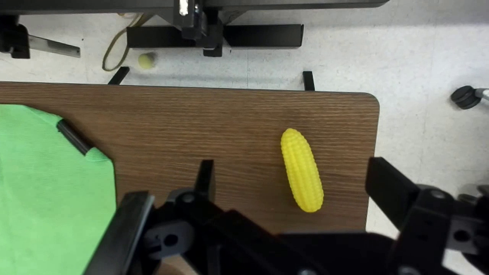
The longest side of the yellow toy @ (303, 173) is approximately 96 mm.
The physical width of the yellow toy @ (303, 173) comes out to 32 mm.
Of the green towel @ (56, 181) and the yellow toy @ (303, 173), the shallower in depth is the yellow toy.
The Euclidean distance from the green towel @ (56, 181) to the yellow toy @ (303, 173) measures 297 mm.
